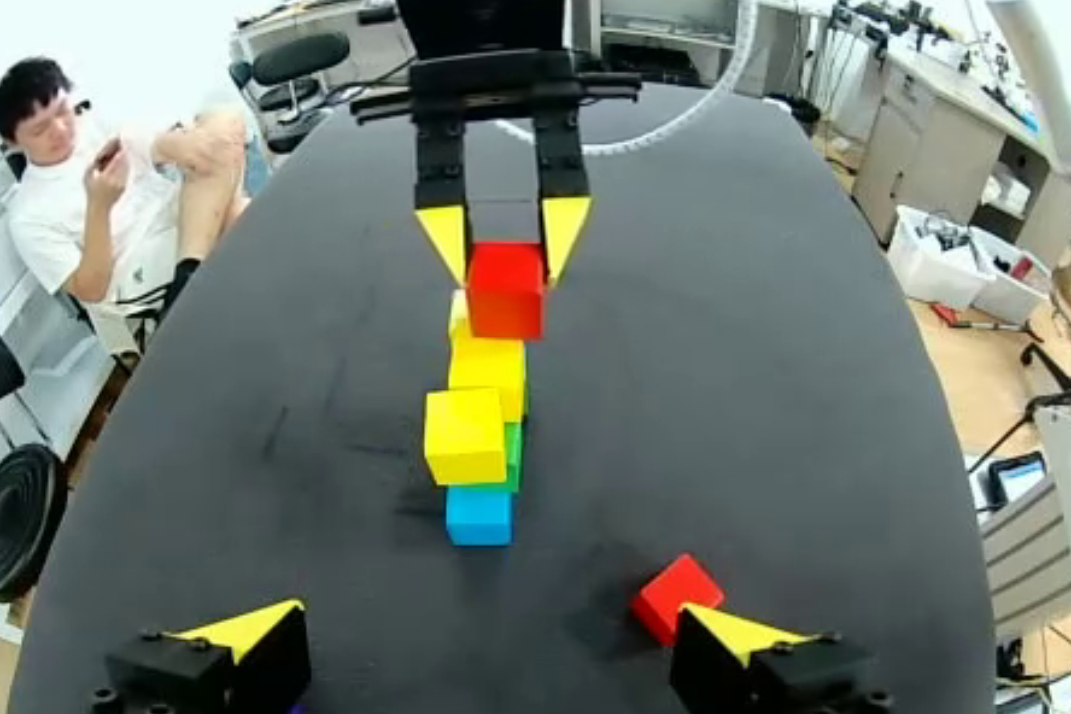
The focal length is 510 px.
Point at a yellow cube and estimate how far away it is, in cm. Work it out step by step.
Location: (461, 420)
Opposite edges: (465, 391), (465, 483)
Size in pixels = 483 − 391 = 92 px
Physical size ≈ 3.8 cm
Distance from the camera = focal length × physical size / size in pixels = 510 × 3.8 / 92 = 21.1 cm
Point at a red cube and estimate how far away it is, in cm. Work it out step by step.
Location: (505, 276)
Opposite edges: (466, 290), (543, 290)
Size in pixels = 543 − 466 = 77 px
Physical size ≈ 3.0 cm
Distance from the camera = focal length × physical size / size in pixels = 510 × 3.0 / 77 = 19.9 cm
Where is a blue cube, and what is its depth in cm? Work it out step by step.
Location: (478, 512)
Opposite edges: (447, 516), (510, 516)
Size in pixels = 510 − 447 = 63 px
Physical size ≈ 3.1 cm
Distance from the camera = focal length × physical size / size in pixels = 510 × 3.1 / 63 = 25.1 cm
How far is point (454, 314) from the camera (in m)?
0.236
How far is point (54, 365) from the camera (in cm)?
131.6
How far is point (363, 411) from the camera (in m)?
0.325
